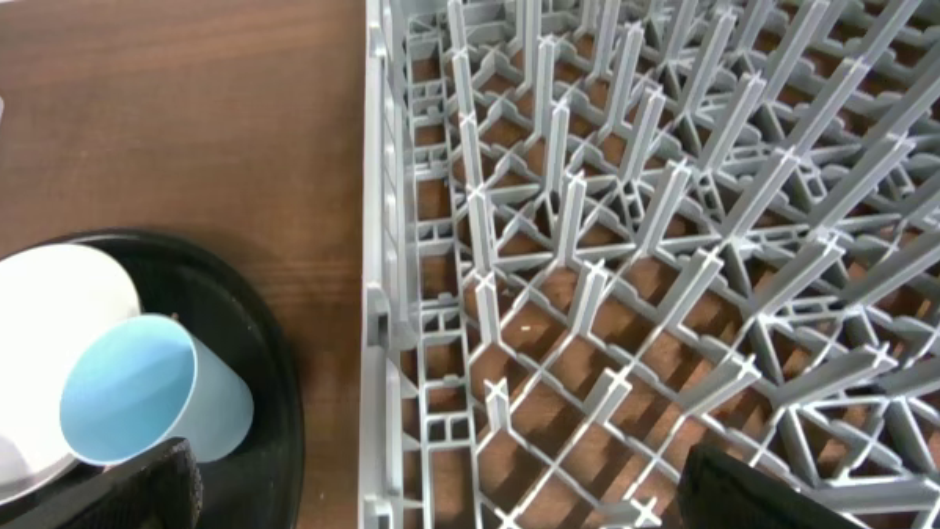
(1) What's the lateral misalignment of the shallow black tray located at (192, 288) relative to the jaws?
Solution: Left: 185 mm
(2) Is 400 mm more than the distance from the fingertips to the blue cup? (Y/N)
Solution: Y
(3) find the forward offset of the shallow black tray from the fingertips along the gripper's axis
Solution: 271 mm
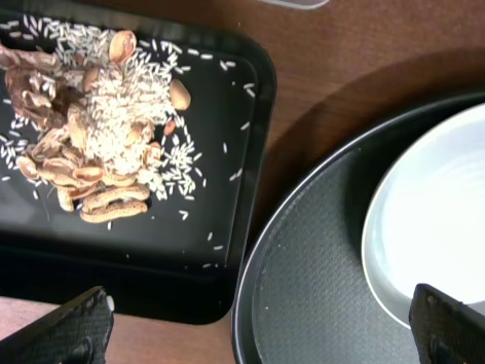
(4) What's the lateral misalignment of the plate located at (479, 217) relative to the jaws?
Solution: Right: 163 mm
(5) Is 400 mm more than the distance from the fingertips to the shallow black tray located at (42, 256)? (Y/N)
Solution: Y
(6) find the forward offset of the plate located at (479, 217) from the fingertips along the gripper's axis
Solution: 143 mm
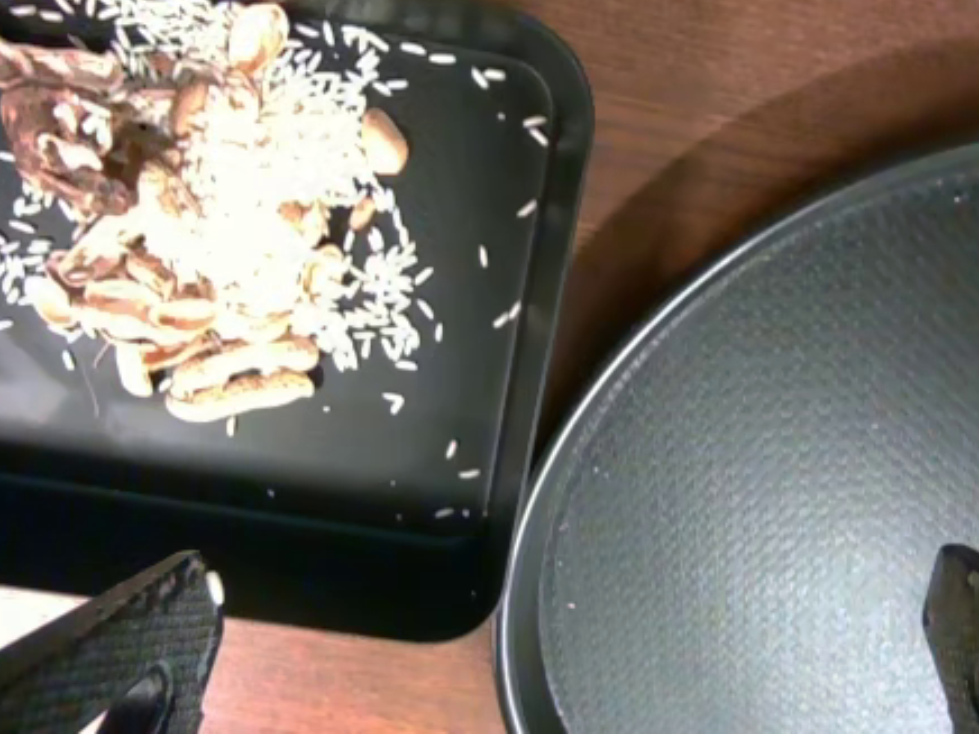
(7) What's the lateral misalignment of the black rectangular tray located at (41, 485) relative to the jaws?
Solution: Left: 186 mm
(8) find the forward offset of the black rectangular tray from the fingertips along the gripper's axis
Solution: 131 mm
